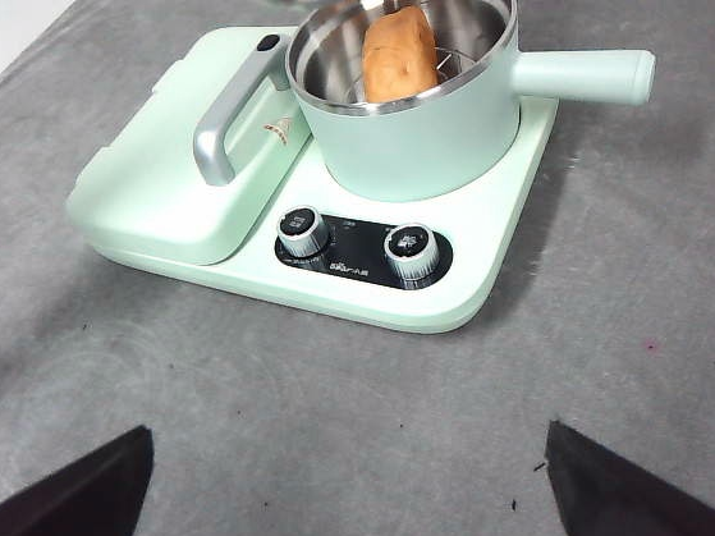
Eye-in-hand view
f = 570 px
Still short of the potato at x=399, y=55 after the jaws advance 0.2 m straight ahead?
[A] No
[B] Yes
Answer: [B] Yes
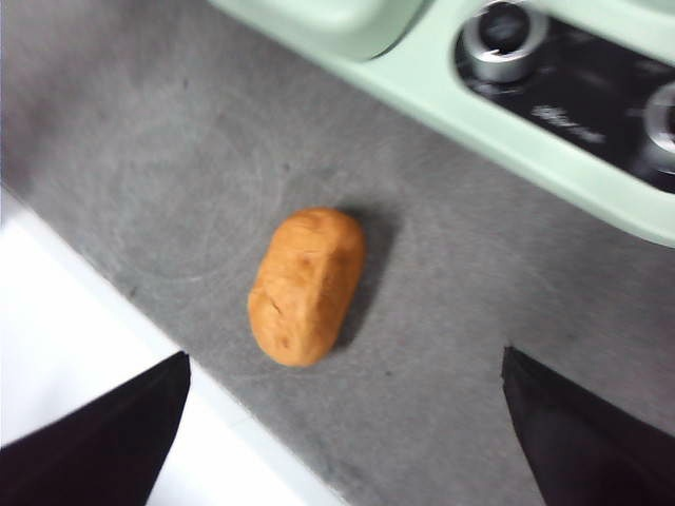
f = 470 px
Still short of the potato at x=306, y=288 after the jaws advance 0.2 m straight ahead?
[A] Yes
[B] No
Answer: [B] No
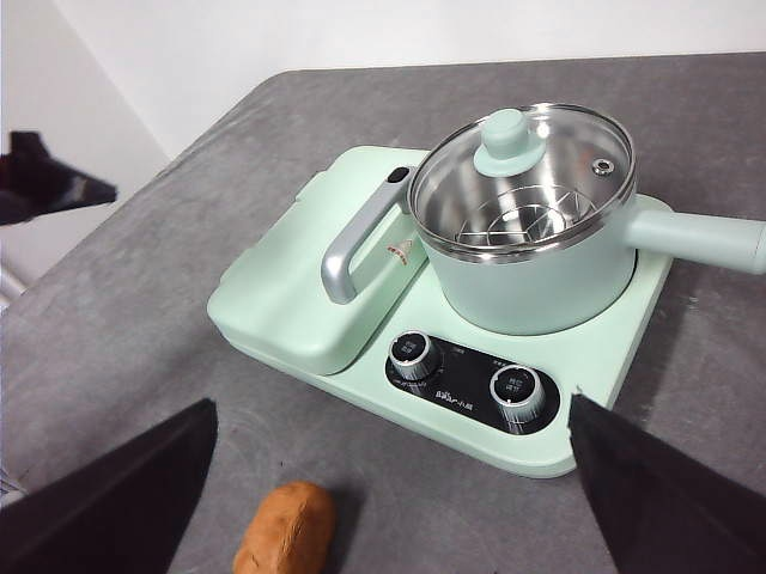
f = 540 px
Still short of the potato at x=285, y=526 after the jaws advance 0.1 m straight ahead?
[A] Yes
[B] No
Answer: [A] Yes
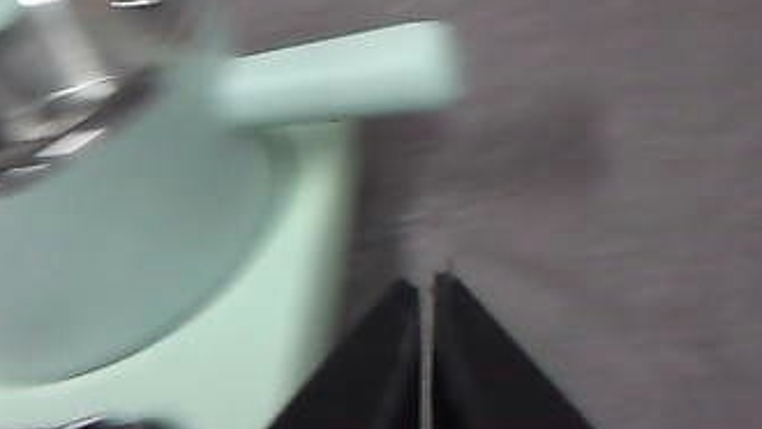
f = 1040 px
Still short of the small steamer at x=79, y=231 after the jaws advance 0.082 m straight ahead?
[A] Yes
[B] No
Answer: [A] Yes
